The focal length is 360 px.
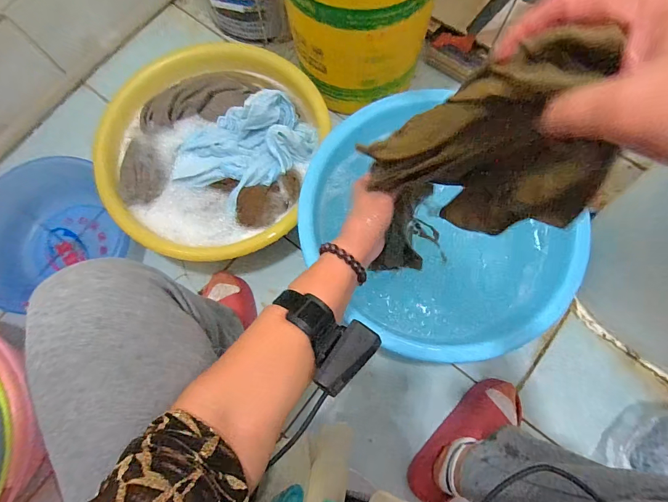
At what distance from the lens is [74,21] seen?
85.4cm

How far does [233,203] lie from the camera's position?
665 millimetres

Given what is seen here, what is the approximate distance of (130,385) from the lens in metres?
0.261

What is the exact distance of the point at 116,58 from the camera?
0.944m

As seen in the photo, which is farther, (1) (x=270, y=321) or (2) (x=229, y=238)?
(2) (x=229, y=238)

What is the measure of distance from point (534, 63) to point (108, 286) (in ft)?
0.987

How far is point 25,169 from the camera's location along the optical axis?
2.462 ft

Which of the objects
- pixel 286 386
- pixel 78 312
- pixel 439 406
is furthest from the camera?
pixel 439 406

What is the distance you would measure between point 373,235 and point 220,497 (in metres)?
0.267

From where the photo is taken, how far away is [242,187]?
658 millimetres

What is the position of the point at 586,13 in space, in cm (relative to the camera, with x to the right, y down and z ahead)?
(12.1, -11.3, 17.9)

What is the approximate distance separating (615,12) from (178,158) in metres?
0.674

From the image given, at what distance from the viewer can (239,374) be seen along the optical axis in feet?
0.978

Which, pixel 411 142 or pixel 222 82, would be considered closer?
pixel 411 142

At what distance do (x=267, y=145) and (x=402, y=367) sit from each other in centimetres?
48.3

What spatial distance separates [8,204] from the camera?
730mm

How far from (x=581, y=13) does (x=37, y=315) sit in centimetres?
37.4

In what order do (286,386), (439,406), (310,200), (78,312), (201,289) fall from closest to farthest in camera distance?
(78,312), (286,386), (310,200), (439,406), (201,289)

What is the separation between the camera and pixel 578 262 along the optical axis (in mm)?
559

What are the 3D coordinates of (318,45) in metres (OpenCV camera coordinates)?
(-0.029, -0.376, 0.687)

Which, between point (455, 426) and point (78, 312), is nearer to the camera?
point (78, 312)

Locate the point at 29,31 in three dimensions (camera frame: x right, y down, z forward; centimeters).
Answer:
(-64.4, -46.2, 79.0)

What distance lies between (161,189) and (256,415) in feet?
1.752
